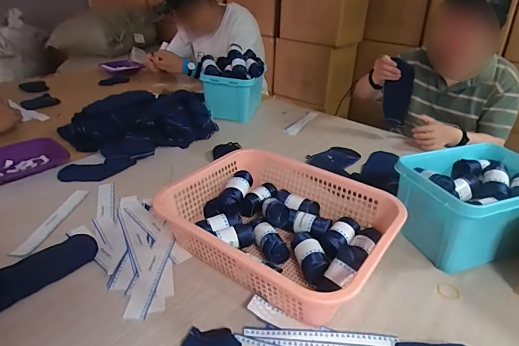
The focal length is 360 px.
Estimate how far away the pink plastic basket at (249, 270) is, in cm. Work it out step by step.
Edge pixels: (178, 180), (359, 293)
Actual span: about 39.2 cm
Span in the image = sqrt((359 - 178)^2 + (293 - 180)^2) = 213 px
Depth = focal length * actual span / span in the image = 360 * 39.2 / 213 = 66.3 cm
